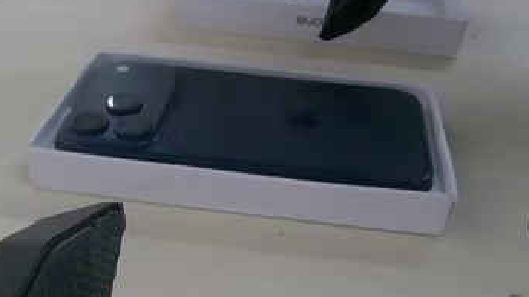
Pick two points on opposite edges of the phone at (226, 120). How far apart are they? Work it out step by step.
Real size ~ 15.6 cm
Edge pixels: (69, 103), (429, 143)
Size in the image = sqrt((429 - 69)**2 + (143 - 103)**2) = 362 px
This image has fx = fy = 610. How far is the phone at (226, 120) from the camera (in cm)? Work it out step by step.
Distance = focal length * real size / size in the image = 610 * 15.6 / 362 = 26.3 cm
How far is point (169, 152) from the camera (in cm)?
23.8
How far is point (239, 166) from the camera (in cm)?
23.6
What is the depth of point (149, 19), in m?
0.396
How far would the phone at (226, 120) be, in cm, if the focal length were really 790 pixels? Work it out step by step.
Distance = focal length * real size / size in the image = 790 * 15.6 / 362 = 34.0 cm
